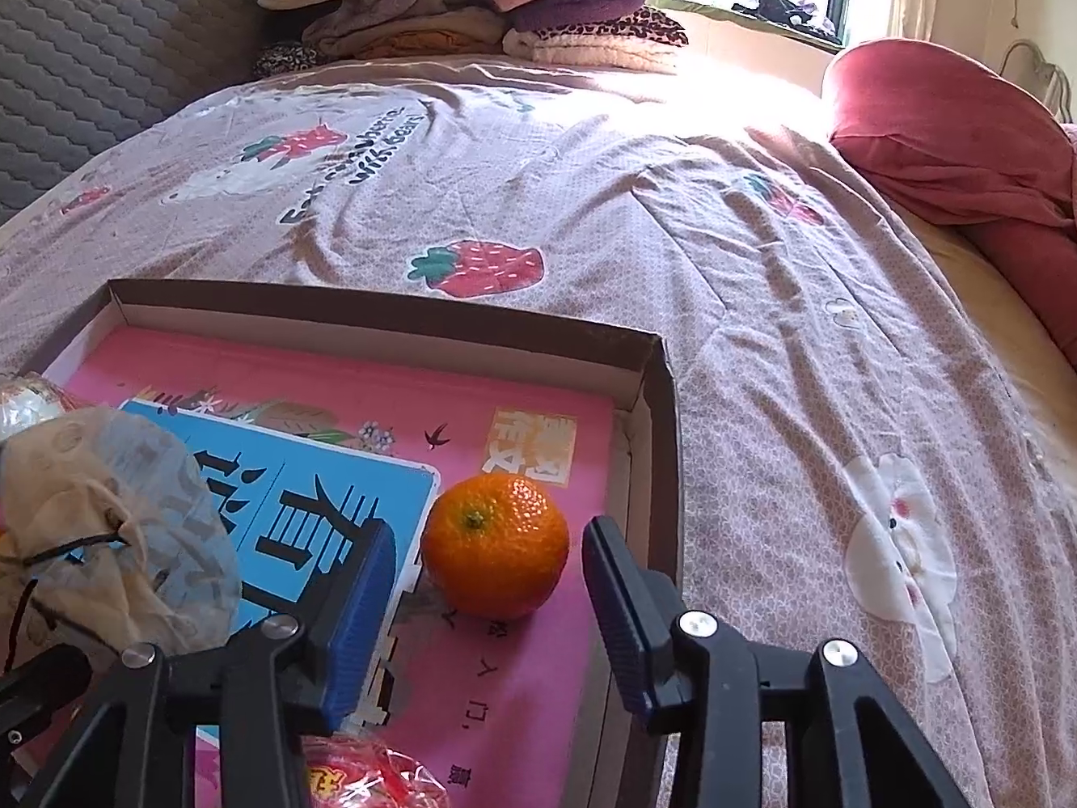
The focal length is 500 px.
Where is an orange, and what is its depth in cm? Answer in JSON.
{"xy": [495, 543], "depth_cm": 11.8}
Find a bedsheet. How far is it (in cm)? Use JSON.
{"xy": [867, 484], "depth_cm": 15.8}
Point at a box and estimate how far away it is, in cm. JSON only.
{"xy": [611, 780], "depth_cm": 9.3}
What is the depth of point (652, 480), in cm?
15.0
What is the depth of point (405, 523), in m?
0.156
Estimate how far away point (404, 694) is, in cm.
11.8
